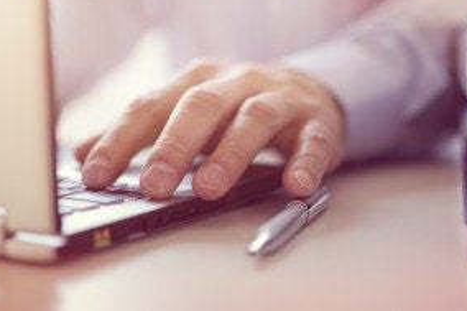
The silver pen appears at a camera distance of 89.1 cm.
